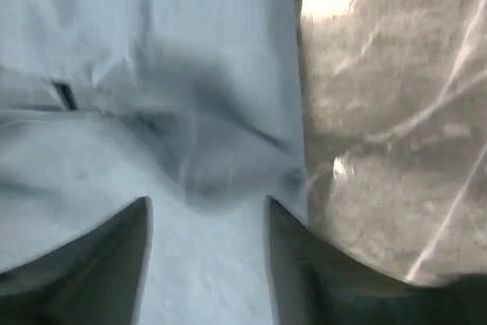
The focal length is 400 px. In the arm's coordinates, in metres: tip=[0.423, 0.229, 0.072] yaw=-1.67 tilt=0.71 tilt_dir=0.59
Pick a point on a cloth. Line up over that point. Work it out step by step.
Cloth: at (162, 19)
Going straight down, the gripper lands at: (255, 170)
Error right in the image ≈ -0.051 m
Error up in the image ≈ 0.067 m
Image right, in the arm's axes = (cos(yaw), sin(yaw)) = (cos(-1.67), sin(-1.67)) = (-0.099, -0.995)
Image up, in the arm's axes = (-sin(yaw), cos(yaw)) = (0.995, -0.099)
Move = error right × image right + error up × image up = -0.051 × (-0.099, -0.995) + 0.067 × (0.995, -0.099) = (0.072, 0.044) m
Goal = tip + move = (0.423, 0.229) + (0.072, 0.044) = (0.495, 0.273) m
Length of the move = √(0.072² + 0.044²) = 0.084 m
Already lined up (within 0.02 m)? 0.084 ≥ 0.02, so no
